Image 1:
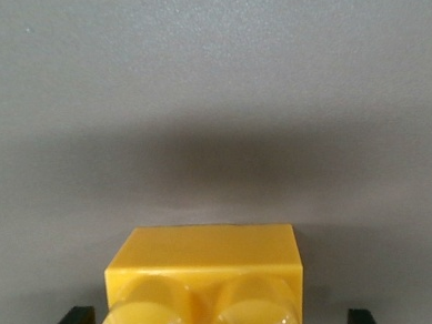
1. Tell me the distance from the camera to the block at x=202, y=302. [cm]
14.3 cm
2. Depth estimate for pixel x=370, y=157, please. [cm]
15.8 cm
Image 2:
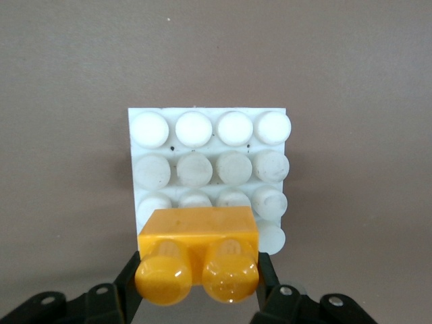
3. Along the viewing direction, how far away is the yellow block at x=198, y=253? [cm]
13.6 cm
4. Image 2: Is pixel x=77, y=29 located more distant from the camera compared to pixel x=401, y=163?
no
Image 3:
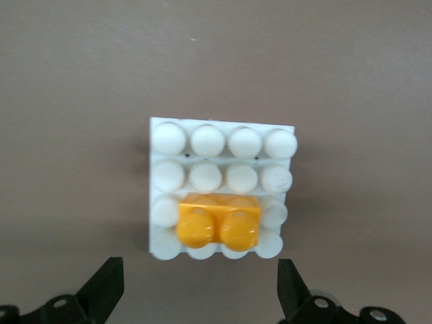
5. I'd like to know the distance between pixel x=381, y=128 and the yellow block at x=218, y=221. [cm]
18.7 cm
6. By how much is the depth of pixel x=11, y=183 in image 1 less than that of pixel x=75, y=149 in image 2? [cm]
3.0 cm
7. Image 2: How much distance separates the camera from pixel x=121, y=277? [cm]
12.6 cm
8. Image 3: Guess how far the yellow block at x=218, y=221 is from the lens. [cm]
20.1 cm
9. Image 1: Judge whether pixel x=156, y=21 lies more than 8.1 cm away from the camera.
yes
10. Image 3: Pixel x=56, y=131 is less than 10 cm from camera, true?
no
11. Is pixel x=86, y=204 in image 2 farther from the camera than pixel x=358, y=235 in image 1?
yes
